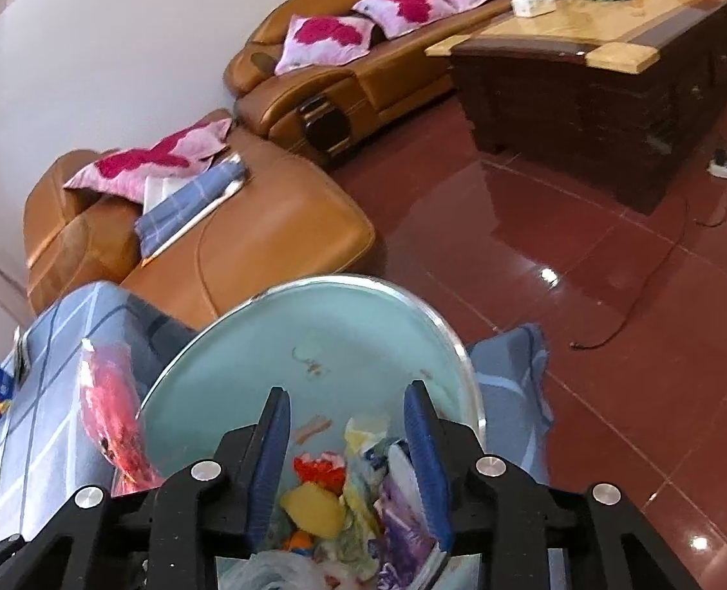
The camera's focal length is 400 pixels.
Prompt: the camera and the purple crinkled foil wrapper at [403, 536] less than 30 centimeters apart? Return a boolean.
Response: true

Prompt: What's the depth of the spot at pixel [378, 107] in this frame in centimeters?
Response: 173.7 centimeters

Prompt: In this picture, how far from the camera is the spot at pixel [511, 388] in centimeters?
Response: 37.9 centimeters

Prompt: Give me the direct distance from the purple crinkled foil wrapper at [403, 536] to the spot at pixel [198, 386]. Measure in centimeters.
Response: 17.0 centimeters

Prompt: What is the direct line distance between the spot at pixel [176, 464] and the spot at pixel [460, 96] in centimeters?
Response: 140.7 centimeters

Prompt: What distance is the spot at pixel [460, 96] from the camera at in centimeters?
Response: 126.8 centimeters

